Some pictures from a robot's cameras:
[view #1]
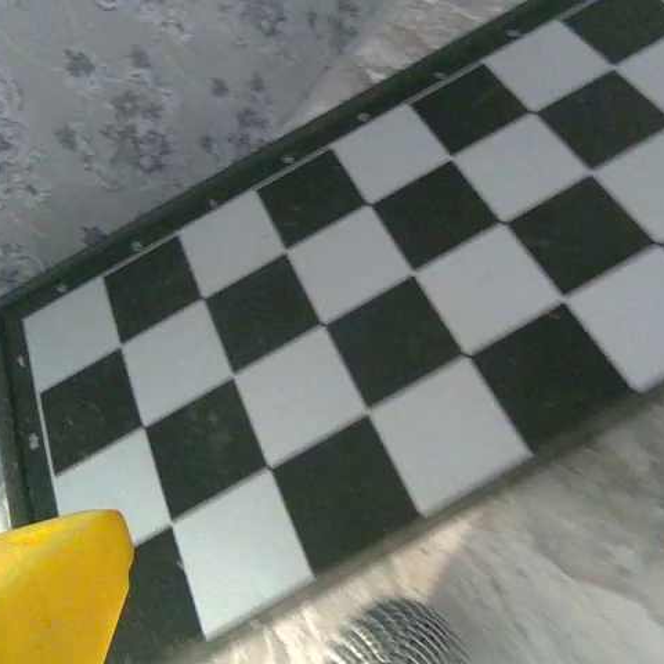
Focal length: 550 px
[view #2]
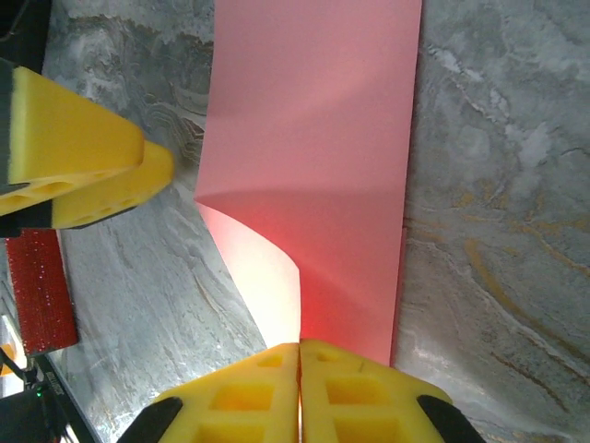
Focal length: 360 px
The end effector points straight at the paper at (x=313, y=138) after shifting 5 mm to the right and 44 mm up.
